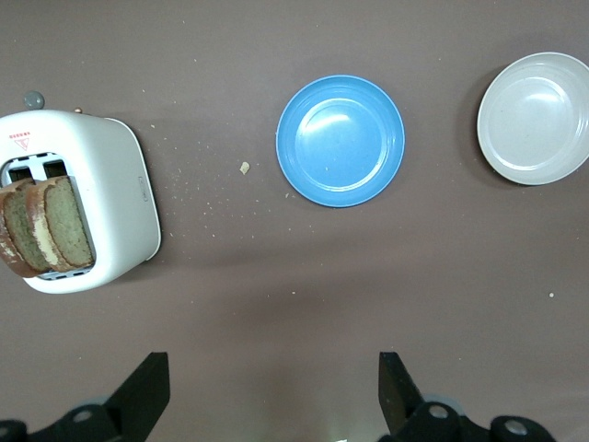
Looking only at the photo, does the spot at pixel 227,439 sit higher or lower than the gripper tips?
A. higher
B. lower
B.
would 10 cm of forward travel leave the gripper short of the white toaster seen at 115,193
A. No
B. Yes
B.
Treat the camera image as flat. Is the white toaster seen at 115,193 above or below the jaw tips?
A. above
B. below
A.
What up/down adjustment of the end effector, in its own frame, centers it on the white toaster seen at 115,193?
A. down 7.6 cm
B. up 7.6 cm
B.
